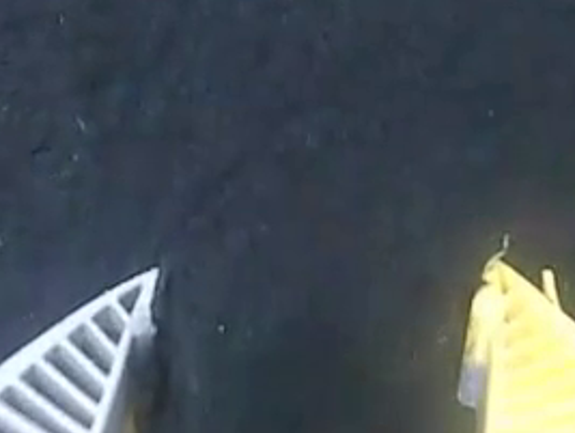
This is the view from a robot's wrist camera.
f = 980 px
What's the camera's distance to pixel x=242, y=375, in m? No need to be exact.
approx. 0.19 meters
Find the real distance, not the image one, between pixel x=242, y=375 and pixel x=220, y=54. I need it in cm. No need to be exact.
approx. 7 centimeters
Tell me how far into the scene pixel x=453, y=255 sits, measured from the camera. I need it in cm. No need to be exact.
approx. 21 centimeters
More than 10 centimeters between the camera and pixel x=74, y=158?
yes
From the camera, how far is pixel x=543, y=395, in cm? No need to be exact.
approx. 11 centimeters
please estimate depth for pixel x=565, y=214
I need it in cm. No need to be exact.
approx. 22 centimeters
